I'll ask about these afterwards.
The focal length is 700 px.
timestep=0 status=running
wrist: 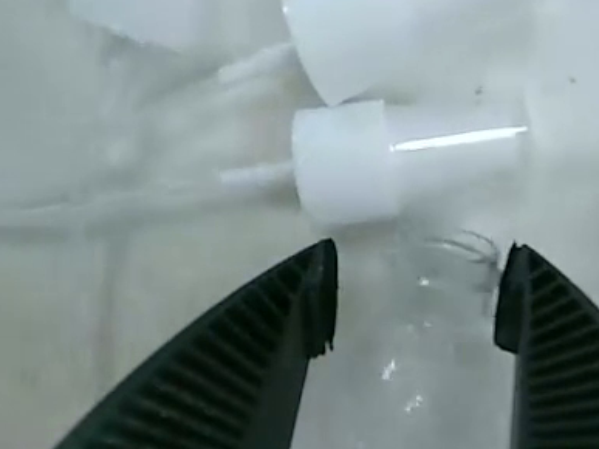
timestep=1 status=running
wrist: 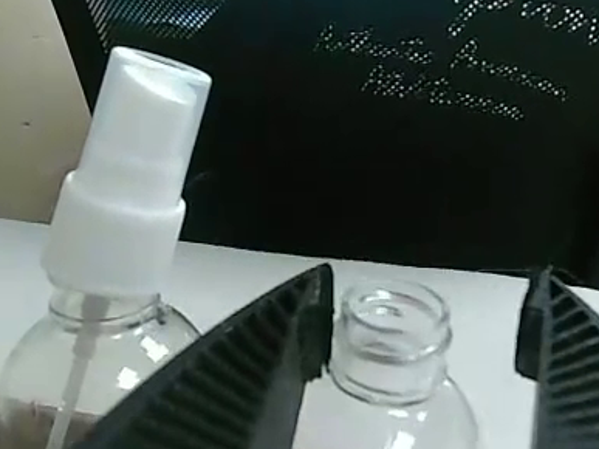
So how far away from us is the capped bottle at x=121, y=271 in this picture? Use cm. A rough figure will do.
About 13 cm
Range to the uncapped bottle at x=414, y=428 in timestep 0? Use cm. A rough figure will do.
About 17 cm
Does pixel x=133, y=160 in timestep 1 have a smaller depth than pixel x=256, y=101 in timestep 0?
Yes
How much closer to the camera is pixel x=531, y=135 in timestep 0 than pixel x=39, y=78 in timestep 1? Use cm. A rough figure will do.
105 cm
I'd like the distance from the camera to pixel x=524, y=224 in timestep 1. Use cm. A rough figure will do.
About 52 cm
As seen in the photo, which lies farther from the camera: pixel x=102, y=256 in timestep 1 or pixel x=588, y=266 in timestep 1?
Pixel x=588, y=266 in timestep 1
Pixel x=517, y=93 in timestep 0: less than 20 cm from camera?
Yes
